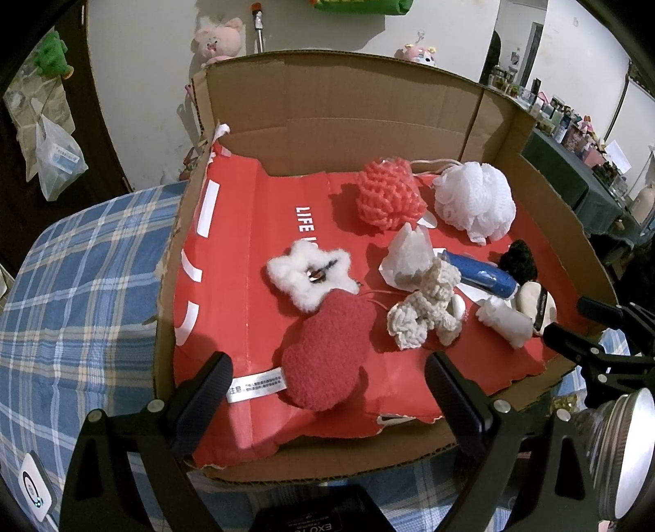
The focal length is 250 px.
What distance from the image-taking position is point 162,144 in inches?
33.93

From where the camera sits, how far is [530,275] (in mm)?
186

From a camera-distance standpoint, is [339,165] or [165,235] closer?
[165,235]

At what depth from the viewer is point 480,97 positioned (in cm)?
18.2

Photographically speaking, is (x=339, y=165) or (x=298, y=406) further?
(x=339, y=165)

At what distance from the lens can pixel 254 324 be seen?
0.151 m

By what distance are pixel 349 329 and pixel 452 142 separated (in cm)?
25.5

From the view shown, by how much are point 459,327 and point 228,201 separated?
19.8 centimetres

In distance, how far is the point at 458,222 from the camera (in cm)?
21.4

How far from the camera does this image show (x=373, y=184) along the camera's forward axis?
18.5cm

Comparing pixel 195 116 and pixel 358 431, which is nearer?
pixel 358 431

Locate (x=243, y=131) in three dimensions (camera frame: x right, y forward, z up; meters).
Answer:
(-0.080, 0.196, 0.144)

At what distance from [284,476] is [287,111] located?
0.266 metres

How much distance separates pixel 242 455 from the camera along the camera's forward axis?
103 millimetres

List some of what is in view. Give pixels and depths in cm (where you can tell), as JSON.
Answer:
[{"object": "white mesh puff", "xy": [475, 201]}, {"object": "coral mesh puff", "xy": [389, 197]}, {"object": "cream scrunchie", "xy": [426, 315], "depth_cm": 14.6}, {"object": "white fluffy star", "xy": [311, 274], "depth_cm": 17.7}, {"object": "cardboard box", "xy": [336, 107], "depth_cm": 19.4}]

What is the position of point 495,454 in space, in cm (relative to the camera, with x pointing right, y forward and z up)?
(4.3, 4.2, -4.4)

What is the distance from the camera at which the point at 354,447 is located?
0.365 feet

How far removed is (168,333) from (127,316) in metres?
0.108
